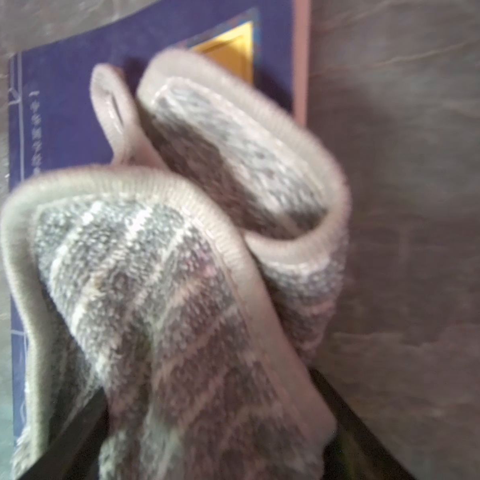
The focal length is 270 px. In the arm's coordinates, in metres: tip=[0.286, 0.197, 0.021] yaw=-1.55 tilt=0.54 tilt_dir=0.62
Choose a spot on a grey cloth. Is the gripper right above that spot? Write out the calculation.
Grey cloth: at (137, 251)
Spot straight below the gripper: (225, 374)
Offset right in the image ≈ -0.011 m
Offset up in the image ≈ 0.047 m
Image right, in the arm's axes = (cos(yaw), sin(yaw)) = (cos(-1.55), sin(-1.55)) = (0.021, -1.000)
Image up, in the arm's axes = (-sin(yaw), cos(yaw)) = (1.000, 0.021)
Move = offset right × image right + offset up × image up = -0.011 × (0.021, -1.000) + 0.047 × (1.000, 0.021) = (0.047, 0.012) m
Target = tip + move = (0.286, 0.197) + (0.047, 0.012) = (0.333, 0.209) m
Length of the move = √(0.047² + 0.012²) = 0.049 m
Lined up (within 0.02 m)? 0.049 ≥ 0.02, so no
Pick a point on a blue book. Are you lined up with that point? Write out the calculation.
Blue book: at (252, 35)
Spot straight below the gripper: (225, 374)
Offset right in the image ≈ 0.014 m
Offset up in the image ≈ 0.105 m
Image right, in the arm's axes = (cos(yaw), sin(yaw)) = (cos(-1.55), sin(-1.55)) = (0.021, -1.000)
Image up, in the arm's axes = (-sin(yaw), cos(yaw)) = (1.000, 0.021)
Move = offset right × image right + offset up × image up = 0.014 × (0.021, -1.000) + 0.105 × (1.000, 0.021) = (0.105, -0.012) m
Target = tip + move = (0.286, 0.197) + (0.105, -0.012) = (0.391, 0.185) m
Length of the move = √(0.105² + (-0.012)²) = 0.106 m
Lined up (within 0.02 m)? 0.106 ≥ 0.02, so no
